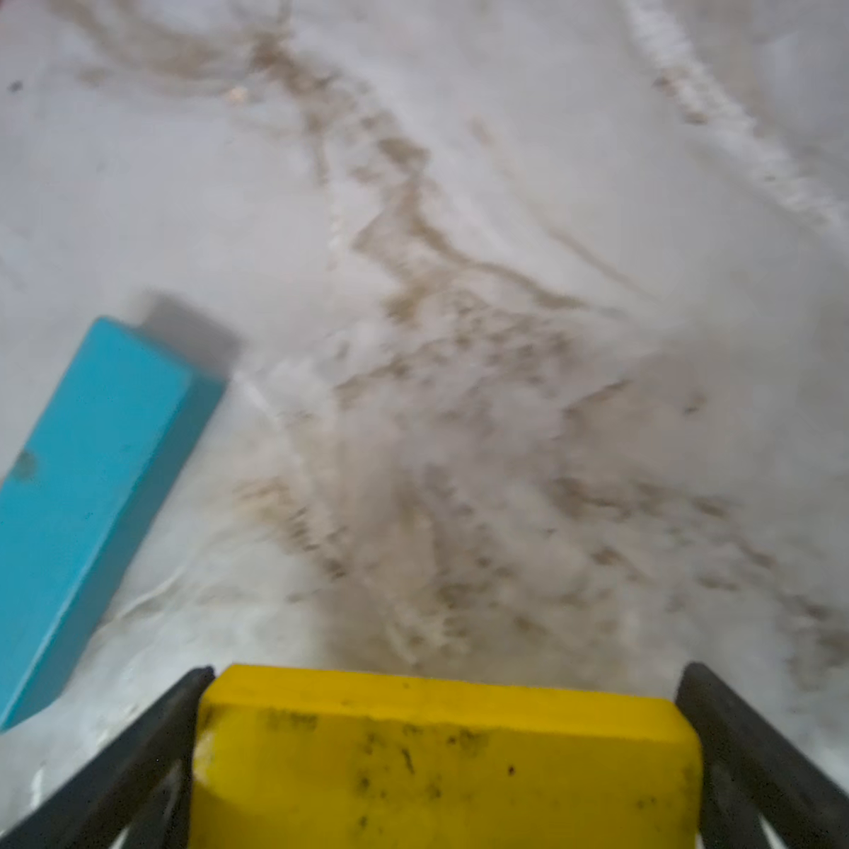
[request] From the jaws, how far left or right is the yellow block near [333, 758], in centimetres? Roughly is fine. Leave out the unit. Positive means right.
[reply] -2
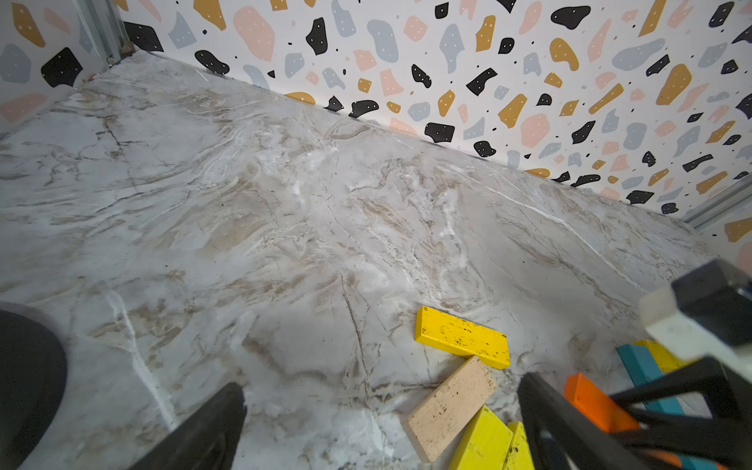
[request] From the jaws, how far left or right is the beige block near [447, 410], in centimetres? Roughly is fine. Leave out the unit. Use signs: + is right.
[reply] 6
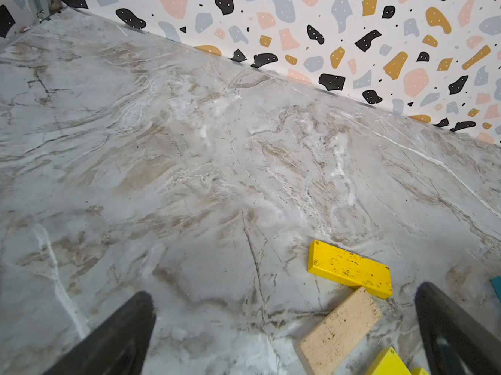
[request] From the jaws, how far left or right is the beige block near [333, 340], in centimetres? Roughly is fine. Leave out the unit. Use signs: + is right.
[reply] 5
